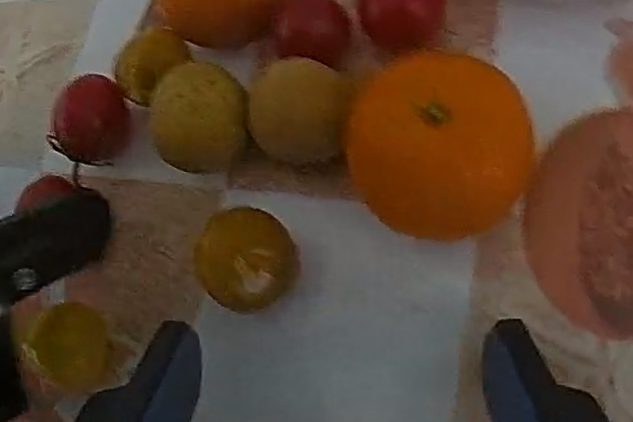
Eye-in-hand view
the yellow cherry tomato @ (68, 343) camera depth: 5.4 in
